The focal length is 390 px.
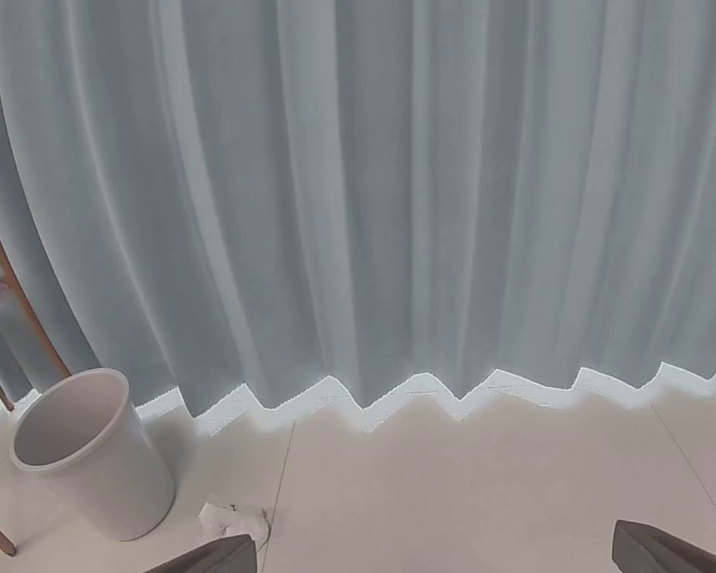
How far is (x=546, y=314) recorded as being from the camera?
2.209 ft

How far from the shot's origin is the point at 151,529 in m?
0.577

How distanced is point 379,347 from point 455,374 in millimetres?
158

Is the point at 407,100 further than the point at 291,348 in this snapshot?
No

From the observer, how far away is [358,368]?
2.354ft

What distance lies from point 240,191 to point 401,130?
262 millimetres

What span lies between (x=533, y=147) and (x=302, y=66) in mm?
352

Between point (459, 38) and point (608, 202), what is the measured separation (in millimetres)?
337

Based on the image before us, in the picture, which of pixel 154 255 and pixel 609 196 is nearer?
pixel 609 196

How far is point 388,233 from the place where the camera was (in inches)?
25.30

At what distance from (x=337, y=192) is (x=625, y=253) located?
496mm

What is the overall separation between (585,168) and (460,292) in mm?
290

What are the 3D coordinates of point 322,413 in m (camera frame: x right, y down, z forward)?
(-0.079, 0.259, 0.796)

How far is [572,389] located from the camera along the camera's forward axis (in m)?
0.734

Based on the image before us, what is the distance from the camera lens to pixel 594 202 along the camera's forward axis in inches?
21.92

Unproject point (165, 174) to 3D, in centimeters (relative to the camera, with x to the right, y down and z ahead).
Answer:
(-32.8, -19.1, 65.1)

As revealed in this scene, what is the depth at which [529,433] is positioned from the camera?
65.6 centimetres

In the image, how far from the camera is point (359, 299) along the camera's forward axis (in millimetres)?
666

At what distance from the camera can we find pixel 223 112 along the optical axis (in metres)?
0.565

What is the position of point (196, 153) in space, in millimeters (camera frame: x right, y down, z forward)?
(-241, -197, 573)
